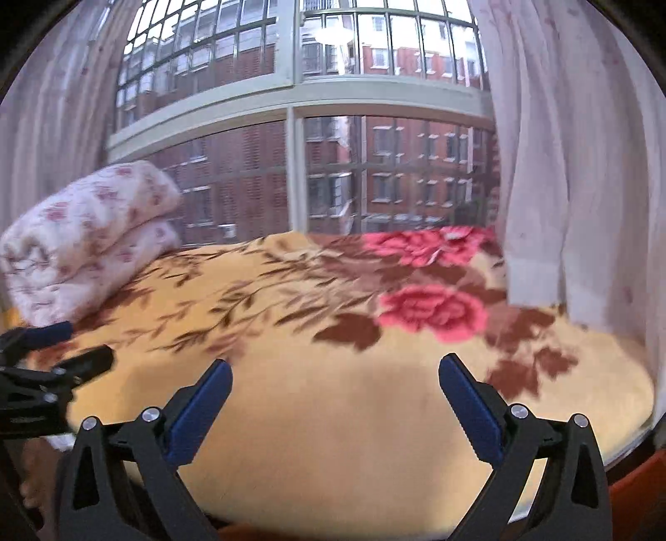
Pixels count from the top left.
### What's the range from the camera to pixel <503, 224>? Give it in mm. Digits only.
466

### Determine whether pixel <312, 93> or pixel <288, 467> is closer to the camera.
pixel <288, 467>

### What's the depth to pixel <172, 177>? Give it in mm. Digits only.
792

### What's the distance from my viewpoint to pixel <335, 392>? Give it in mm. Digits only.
268

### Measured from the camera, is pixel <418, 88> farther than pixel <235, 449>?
yes

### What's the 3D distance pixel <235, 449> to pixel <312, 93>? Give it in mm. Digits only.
752

